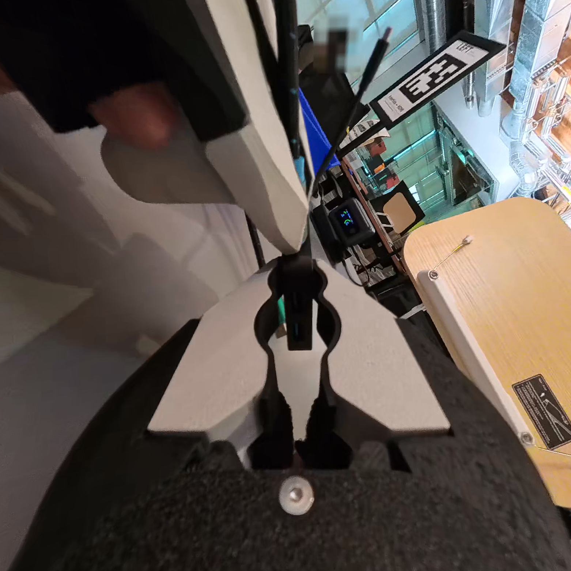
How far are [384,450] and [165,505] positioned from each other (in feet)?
0.133

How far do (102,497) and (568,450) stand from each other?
1.402ft

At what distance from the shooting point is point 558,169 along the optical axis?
3.989 meters

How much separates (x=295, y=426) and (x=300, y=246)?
14.8 cm

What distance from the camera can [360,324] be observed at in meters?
0.091

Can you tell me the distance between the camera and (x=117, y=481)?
2.21 inches

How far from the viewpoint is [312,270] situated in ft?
0.402

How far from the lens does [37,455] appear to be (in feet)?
0.317

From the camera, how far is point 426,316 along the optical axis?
1.573 meters

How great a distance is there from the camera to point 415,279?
369 mm

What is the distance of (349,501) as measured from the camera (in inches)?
1.86

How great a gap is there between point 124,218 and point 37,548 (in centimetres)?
16.1

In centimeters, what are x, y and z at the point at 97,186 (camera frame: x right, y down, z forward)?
(-10.4, -5.5, 17.3)

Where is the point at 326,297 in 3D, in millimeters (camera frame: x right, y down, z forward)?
(16, 4, 104)

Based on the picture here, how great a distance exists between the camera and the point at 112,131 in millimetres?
90

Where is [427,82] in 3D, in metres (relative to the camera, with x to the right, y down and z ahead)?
(0.414, -0.580, 0.838)
